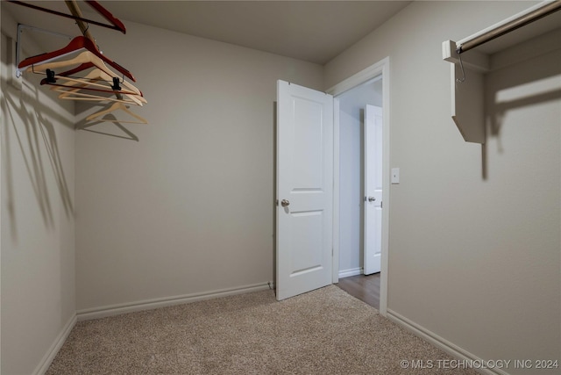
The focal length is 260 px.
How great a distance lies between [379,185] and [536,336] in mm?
2134

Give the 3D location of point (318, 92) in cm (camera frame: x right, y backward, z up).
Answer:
(39, -266, 97)

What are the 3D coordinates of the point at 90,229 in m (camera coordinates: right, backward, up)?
(-1.51, -2.06, -0.33)

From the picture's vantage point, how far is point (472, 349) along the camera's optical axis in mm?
1526

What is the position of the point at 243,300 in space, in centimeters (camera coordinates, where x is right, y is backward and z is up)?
(-34, -240, -105)

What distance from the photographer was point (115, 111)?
2.12m

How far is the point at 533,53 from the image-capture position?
1.27 metres

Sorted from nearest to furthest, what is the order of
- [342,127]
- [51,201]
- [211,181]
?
[51,201] → [211,181] → [342,127]

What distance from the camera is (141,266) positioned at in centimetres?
221

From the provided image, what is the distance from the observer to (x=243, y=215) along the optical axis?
257 centimetres

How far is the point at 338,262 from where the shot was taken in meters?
2.91

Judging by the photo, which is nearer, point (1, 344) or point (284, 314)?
point (1, 344)

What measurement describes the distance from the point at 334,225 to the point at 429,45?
1.79m

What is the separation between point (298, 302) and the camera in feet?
7.73

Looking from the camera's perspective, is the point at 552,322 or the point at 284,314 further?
the point at 284,314

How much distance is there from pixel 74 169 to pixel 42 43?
85 cm

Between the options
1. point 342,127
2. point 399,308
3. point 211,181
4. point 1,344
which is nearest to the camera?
point 1,344

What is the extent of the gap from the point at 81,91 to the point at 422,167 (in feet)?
8.49

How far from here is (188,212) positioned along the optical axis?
92.7 inches

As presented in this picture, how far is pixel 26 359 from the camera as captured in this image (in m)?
1.31

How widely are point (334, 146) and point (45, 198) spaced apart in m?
2.41

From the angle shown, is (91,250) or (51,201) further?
(91,250)

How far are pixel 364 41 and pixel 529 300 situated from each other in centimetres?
221
